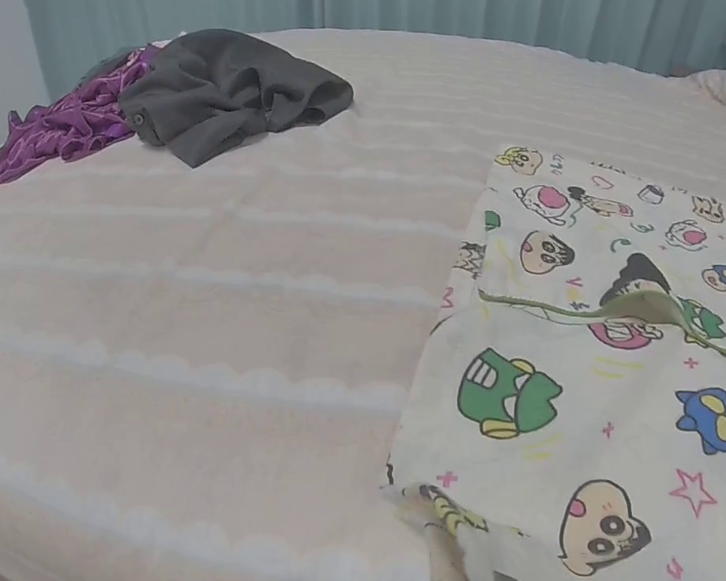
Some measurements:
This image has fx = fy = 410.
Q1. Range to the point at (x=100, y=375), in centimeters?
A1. 21.6 centimeters.

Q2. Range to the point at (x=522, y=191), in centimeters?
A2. 33.5 centimeters.

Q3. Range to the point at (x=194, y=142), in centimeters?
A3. 43.6 centimeters.

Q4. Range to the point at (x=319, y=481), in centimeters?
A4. 15.9 centimeters.

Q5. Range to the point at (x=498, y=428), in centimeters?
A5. 15.2 centimeters.

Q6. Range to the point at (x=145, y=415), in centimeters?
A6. 19.3 centimeters.

